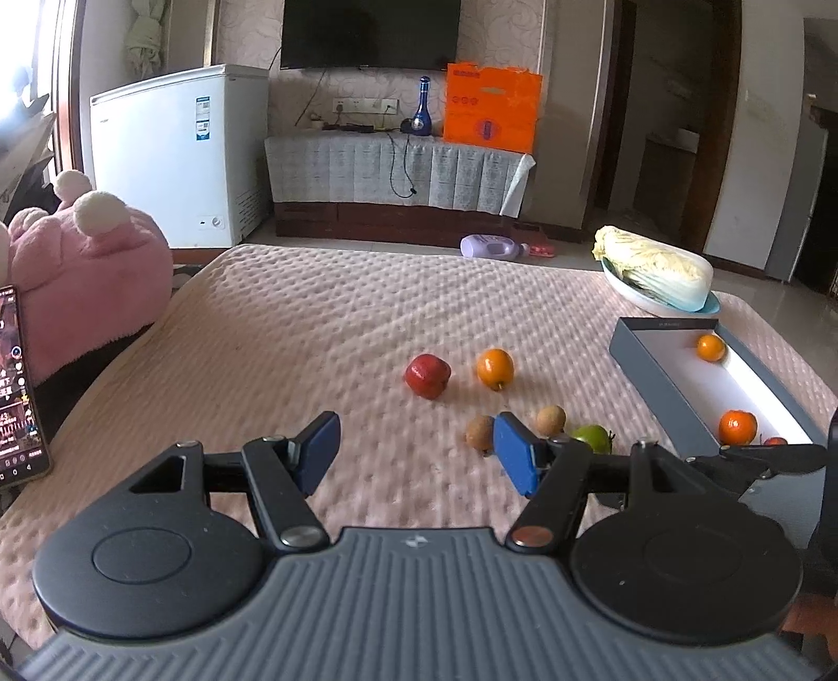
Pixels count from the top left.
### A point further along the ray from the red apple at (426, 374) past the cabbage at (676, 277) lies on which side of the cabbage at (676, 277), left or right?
right

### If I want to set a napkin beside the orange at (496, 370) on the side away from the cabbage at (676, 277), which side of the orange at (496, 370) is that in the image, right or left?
left

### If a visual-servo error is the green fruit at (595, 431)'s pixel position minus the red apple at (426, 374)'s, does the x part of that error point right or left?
right

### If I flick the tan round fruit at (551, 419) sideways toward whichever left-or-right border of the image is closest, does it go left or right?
right

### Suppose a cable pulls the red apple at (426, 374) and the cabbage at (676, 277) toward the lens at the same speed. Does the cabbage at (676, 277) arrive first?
no

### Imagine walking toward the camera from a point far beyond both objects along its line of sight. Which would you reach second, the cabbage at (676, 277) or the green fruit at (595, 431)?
the green fruit

